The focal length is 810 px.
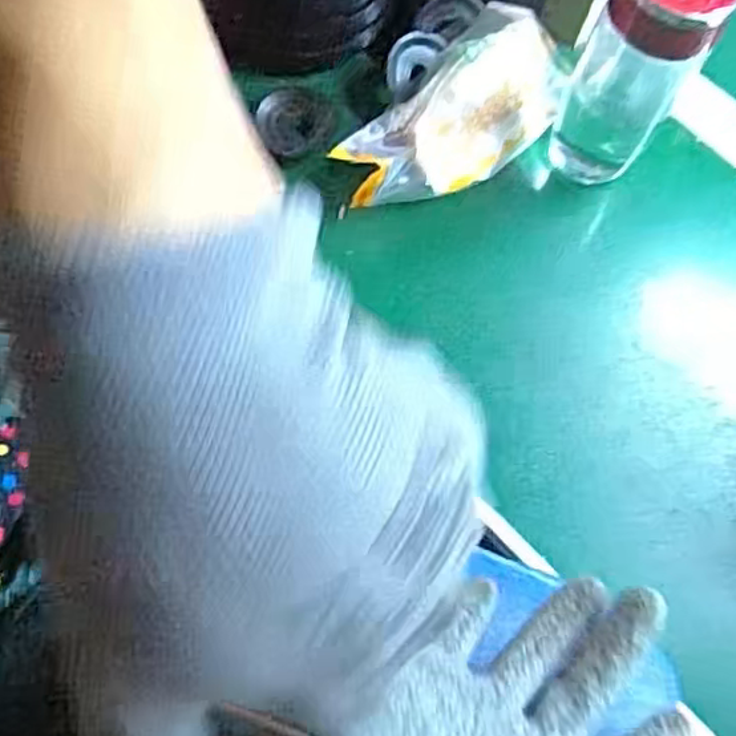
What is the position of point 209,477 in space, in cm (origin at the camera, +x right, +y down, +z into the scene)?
(-2.9, 2.0, 14.7)

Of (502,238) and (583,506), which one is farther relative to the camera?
(502,238)

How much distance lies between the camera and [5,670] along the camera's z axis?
0.37m

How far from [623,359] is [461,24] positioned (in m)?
0.28

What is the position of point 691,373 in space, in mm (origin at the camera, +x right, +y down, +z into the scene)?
(222, 4, 570)

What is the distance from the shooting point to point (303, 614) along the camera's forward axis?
0.16 meters

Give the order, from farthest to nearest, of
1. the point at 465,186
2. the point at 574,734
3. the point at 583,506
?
the point at 465,186 > the point at 583,506 > the point at 574,734

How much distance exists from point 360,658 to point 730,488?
1.465 ft

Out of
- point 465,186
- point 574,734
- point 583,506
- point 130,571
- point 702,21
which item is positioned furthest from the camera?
point 465,186

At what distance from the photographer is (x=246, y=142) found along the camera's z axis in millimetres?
166

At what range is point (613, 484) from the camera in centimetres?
53.8

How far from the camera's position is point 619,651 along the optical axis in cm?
29.9

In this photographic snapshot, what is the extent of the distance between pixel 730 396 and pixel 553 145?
0.23 meters

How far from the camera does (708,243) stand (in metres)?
0.61

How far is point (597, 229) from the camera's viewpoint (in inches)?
23.37

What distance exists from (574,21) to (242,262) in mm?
593

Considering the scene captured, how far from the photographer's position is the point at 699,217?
2.011ft

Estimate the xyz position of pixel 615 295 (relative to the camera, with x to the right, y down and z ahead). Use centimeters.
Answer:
(17.5, -5.1, 58.1)

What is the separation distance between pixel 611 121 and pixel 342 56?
0.21 meters

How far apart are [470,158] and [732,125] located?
22.8 cm

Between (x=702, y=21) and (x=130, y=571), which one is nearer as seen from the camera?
(x=130, y=571)

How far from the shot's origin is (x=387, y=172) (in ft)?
1.80

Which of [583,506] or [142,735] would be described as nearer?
[142,735]
